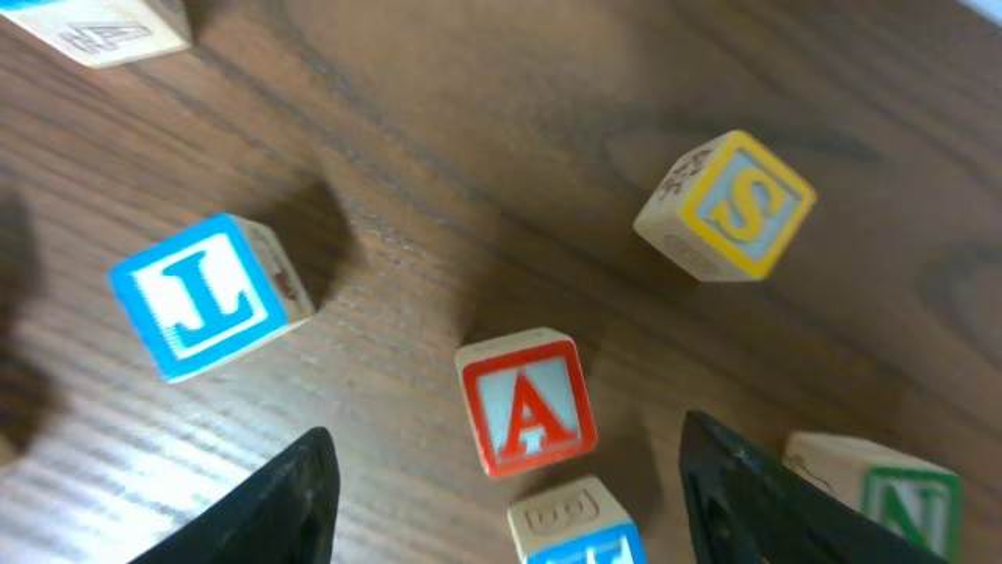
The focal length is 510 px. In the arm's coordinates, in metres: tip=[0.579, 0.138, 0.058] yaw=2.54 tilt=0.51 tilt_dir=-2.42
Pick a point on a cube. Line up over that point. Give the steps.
Cube: at (210, 292)
Spot straight below the gripper: (479, 431)
Gap right in the picture: about -0.063 m
Gap up in the picture: about 0.033 m
Picture right, in the arm's axes = (cos(yaw), sin(yaw)) = (cos(2.54), sin(2.54)) = (-0.824, 0.566)
Picture up, in the arm's axes = (-sin(yaw), cos(yaw)) = (-0.566, -0.824)
Move = gap right * picture right + gap up * picture up = -0.063 * (-0.824, 0.566) + 0.033 * (-0.566, -0.824) = (0.033, -0.063) m
Target = tip + move = (0.579, 0.138) + (0.033, -0.063) = (0.612, 0.075) m
Distance to move = sqrt(0.033^2 + (-0.063)^2) = 0.071 m
Already lined up (within 0.02 m)? 0.071 >= 0.02, so no
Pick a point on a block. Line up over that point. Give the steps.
Block: at (722, 216)
Spot straight below the gripper: (479, 431)
Gap right in the picture: about 0.063 m
Gap up in the picture: about 0.054 m
Picture right, in the arm's axes = (cos(yaw), sin(yaw)) = (cos(2.54), sin(2.54)) = (-0.824, 0.566)
Picture up, in the arm's axes = (-sin(yaw), cos(yaw)) = (-0.566, -0.824)
Move = gap right * picture right + gap up * picture up = 0.063 * (-0.824, 0.566) + 0.054 * (-0.566, -0.824) = (-0.082, -0.009) m
Target = tip + move = (0.579, 0.138) + (-0.082, -0.009) = (0.497, 0.129) m
Distance to move = sqrt((-0.082)^2 + (-0.009)^2) = 0.082 m
Already lined up (within 0.02 m)? 0.082 >= 0.02, so no
